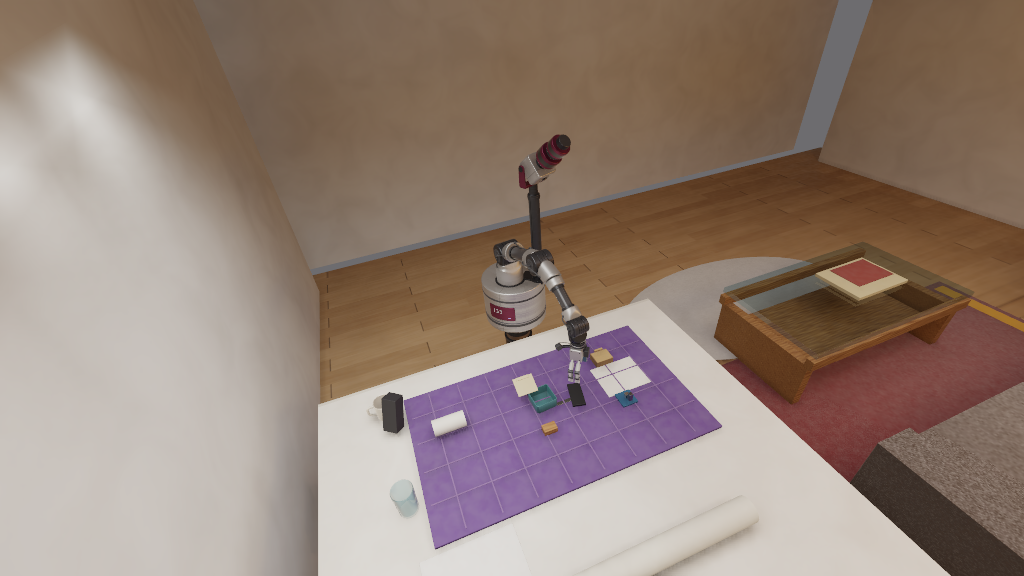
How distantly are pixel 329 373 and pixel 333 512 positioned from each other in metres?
1.794

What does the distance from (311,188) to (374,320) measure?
1.473 metres

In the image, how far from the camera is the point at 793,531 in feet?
4.723

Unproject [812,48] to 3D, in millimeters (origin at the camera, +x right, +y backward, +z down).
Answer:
(3706, -5285, -2954)

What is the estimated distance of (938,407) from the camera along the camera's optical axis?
2579mm

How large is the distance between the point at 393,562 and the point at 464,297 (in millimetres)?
2577

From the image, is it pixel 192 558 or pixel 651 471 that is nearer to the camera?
pixel 192 558

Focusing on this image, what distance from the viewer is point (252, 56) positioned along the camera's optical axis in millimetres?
3416

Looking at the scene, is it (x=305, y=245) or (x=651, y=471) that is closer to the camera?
(x=651, y=471)

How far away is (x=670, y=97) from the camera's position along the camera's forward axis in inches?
194.77

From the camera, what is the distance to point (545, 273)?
5.846 feet

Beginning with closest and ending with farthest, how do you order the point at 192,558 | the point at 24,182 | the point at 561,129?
the point at 24,182 < the point at 192,558 < the point at 561,129

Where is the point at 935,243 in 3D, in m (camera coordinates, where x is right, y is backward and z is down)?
(3.920, -3.967, -0.412)

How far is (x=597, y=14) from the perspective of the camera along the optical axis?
4.176 m

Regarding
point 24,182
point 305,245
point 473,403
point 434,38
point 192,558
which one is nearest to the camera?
point 24,182

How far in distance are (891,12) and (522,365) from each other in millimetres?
5670

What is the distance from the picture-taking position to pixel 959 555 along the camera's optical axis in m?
1.534

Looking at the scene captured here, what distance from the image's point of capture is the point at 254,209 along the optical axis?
9.162ft

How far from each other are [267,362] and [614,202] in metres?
4.146

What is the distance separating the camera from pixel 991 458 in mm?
1762

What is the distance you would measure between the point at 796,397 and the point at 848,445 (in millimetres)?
342

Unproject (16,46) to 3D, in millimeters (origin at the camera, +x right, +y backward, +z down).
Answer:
(-1277, -1104, -622)

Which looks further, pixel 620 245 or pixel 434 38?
pixel 620 245
